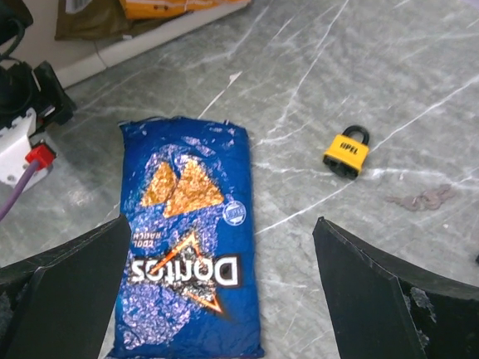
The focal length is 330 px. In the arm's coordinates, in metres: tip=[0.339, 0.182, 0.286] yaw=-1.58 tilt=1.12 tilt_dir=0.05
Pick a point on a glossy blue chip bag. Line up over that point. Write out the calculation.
Glossy blue chip bag: at (188, 306)
Spot straight below the gripper: (254, 251)
Error right in the image: about -0.074 m
Error up in the image: about -0.063 m
Image right, in the arm's axes = (cos(yaw), sin(yaw)) = (cos(-1.58), sin(-1.58)) = (-0.009, -1.000)
Image up, in the arm's axes = (-sin(yaw), cos(yaw)) = (1.000, -0.009)
Move = error right * image right + error up * image up = -0.074 * (-0.009, -1.000) + (-0.063) * (1.000, -0.009) = (-0.062, 0.075) m
Target = tip + move = (0.339, 0.182) + (-0.062, 0.075) = (0.277, 0.257) m
Length of the move = sqrt((-0.062)^2 + 0.075^2) = 0.097 m
Lined up before the move (within 0.02 m)? 0.097 >= 0.02, so no
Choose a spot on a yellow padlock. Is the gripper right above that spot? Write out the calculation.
Yellow padlock: at (346, 154)
Spot straight below the gripper: (254, 251)
Error right in the image: about 0.114 m
Error up in the image: about 0.115 m
Image right, in the arm's axes = (cos(yaw), sin(yaw)) = (cos(-1.58), sin(-1.58)) = (-0.009, -1.000)
Image up, in the arm's axes = (-sin(yaw), cos(yaw)) = (1.000, -0.009)
Move = error right * image right + error up * image up = 0.114 * (-0.009, -1.000) + 0.115 * (1.000, -0.009) = (0.114, -0.115) m
Target = tip + move = (0.339, 0.182) + (0.114, -0.115) = (0.453, 0.067) m
Length of the move = sqrt(0.114^2 + (-0.115)^2) = 0.162 m
Lined up (within 0.02 m)? 0.162 >= 0.02, so no
